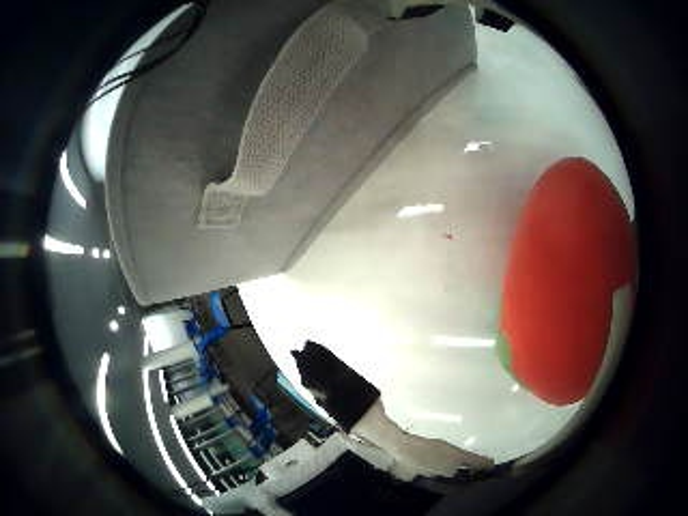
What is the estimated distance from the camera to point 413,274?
117 millimetres

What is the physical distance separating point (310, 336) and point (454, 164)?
0.23 meters

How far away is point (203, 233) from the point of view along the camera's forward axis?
0.240 feet

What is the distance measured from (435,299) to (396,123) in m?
0.13

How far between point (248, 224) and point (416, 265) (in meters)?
0.12

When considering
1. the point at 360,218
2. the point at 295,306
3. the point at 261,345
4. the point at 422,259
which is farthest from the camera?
the point at 261,345

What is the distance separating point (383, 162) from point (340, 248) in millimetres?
84

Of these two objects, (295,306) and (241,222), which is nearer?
(241,222)

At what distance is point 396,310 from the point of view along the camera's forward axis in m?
0.13

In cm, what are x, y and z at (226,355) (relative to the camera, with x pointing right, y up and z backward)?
(-295.0, -262.5, -312.3)

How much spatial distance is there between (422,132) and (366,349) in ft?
0.66

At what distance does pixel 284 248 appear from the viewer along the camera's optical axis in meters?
0.15

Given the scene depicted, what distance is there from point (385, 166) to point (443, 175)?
0.05 meters

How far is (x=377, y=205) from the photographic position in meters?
0.13

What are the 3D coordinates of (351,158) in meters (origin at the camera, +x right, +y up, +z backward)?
(0.007, 0.067, -0.103)

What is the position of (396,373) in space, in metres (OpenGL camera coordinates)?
(0.054, -0.117, -0.131)

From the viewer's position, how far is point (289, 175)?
0.09 meters

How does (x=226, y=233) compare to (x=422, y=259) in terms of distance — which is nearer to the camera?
(x=226, y=233)

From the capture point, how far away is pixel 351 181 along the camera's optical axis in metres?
0.13

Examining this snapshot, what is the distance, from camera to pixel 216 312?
58.26 inches

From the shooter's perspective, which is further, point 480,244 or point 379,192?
point 379,192

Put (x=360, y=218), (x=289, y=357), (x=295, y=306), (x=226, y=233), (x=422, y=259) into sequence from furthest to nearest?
1. (x=289, y=357)
2. (x=295, y=306)
3. (x=360, y=218)
4. (x=422, y=259)
5. (x=226, y=233)

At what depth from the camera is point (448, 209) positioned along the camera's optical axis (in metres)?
0.10
